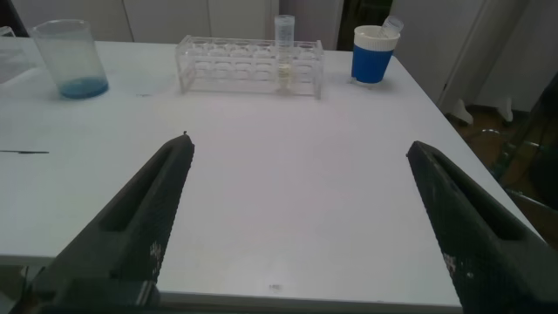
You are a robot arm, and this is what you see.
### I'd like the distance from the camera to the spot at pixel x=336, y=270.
around 24.4 cm

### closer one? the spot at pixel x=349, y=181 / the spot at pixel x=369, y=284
the spot at pixel x=369, y=284

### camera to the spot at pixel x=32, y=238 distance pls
around 25.8 cm

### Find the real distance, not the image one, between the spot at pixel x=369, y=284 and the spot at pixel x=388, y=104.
around 33.1 cm

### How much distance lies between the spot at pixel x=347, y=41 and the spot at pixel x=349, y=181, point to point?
around 229.2 cm

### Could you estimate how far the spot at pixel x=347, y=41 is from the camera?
around 232.9 cm

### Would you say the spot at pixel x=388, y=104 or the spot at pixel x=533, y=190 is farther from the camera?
the spot at pixel x=533, y=190

